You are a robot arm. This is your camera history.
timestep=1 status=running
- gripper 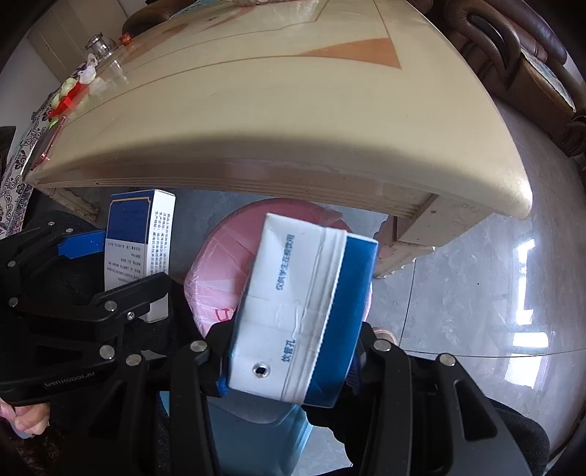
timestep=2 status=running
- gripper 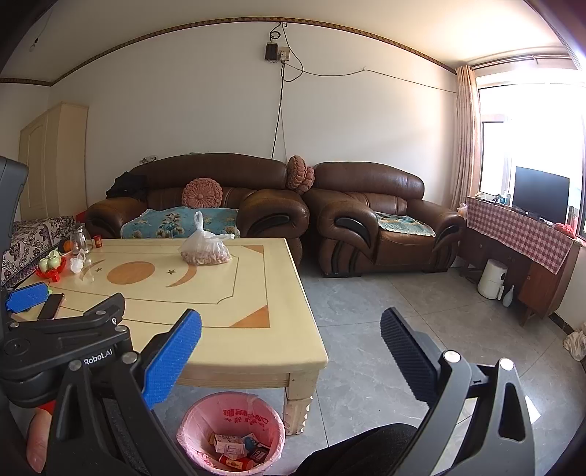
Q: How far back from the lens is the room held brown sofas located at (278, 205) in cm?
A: 147.3
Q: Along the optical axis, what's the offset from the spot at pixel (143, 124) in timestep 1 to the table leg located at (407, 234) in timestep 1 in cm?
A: 8.3
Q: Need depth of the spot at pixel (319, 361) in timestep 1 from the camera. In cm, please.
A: 6.8
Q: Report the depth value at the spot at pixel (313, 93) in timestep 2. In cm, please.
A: 198.6
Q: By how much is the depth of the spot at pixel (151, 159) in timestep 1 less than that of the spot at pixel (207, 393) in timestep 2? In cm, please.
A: 57.3
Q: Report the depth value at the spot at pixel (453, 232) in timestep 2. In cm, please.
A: 171.8
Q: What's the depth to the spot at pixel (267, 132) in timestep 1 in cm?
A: 13.2
